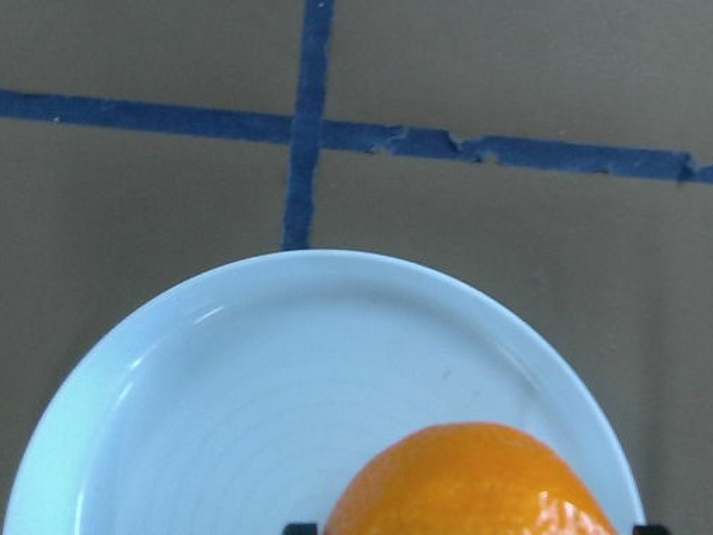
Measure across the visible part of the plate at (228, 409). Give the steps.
Real size ≈ 15.9 cm
Opposite edges: (56, 393), (586, 391)
Apparent size = √((586 − 56)² + (393 − 391)²) = 530 px
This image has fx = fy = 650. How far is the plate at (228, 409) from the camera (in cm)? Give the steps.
Distance = focal length × real size ÷ apparent size = 650 × 15.9 ÷ 530 = 19.5 cm
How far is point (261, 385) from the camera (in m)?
0.207
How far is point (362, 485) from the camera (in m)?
0.167
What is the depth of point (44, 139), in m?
0.218
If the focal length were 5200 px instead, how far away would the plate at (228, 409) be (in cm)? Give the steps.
Distance = focal length × real size ÷ apparent size = 5200 × 15.9 ÷ 530 = 156.0 cm
